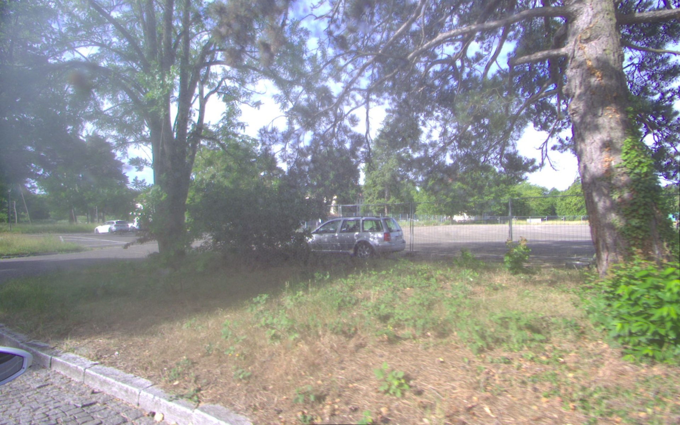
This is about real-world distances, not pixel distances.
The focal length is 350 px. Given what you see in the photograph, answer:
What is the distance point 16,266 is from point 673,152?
20.0 meters

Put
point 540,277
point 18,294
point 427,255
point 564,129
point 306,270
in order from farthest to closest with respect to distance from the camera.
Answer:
point 427,255 → point 564,129 → point 306,270 → point 540,277 → point 18,294

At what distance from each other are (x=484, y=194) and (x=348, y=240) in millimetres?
5271

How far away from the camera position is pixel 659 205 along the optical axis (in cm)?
444

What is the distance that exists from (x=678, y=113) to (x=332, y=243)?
10375 mm

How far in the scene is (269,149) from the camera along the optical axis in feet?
26.7

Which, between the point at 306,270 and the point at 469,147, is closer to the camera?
the point at 306,270

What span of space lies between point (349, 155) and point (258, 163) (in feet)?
13.5

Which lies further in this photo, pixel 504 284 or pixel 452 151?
pixel 452 151

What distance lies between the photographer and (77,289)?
5690 millimetres

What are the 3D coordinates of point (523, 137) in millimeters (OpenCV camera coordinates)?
(5958, -2559, 11333)

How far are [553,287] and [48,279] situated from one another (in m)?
10.1

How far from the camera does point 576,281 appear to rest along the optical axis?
6.71 meters

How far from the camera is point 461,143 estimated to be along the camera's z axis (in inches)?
480

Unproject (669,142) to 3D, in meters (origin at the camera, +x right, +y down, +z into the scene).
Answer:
(9.18, -2.05, 9.69)

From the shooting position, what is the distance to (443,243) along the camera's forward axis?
63.6 feet

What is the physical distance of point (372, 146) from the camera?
9.35m

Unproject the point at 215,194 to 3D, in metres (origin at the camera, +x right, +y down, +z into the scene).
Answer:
(-2.96, -0.55, 8.21)

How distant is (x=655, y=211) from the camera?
440 cm

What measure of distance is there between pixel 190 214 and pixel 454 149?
918 cm

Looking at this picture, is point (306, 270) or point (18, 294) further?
point (306, 270)

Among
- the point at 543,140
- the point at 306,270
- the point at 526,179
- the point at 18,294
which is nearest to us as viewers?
the point at 18,294

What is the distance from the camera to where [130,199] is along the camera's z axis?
17.3 feet
